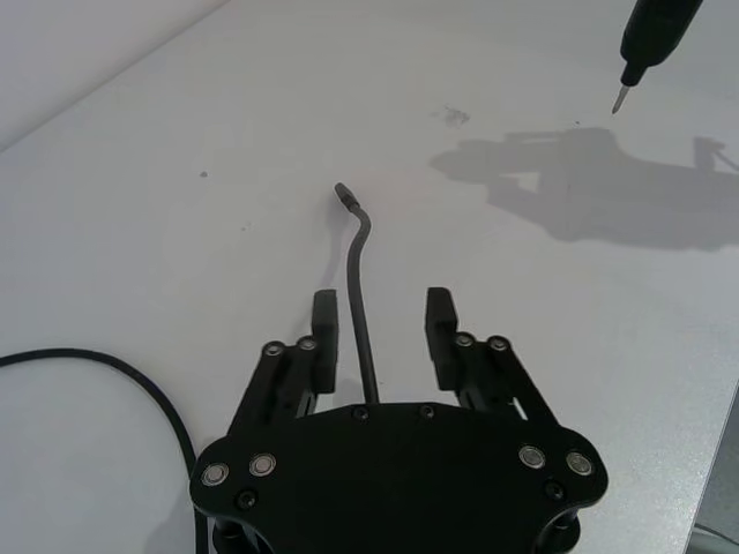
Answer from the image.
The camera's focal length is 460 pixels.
Measured from the camera, the farther of the point at column 651, row 377 and the point at column 367, row 98 is the point at column 367, row 98.
Looking through the camera, the point at column 619, row 493 is about 0.194m away.
Weighing the point at column 407, row 245 against the point at column 170, row 361 for camera distance, the nearer is the point at column 170, row 361.
Measured from the camera, the point at column 90, row 229 is 0.290m away.
In camera coordinates, the point at column 626, row 488 has a depth of 0.195m.
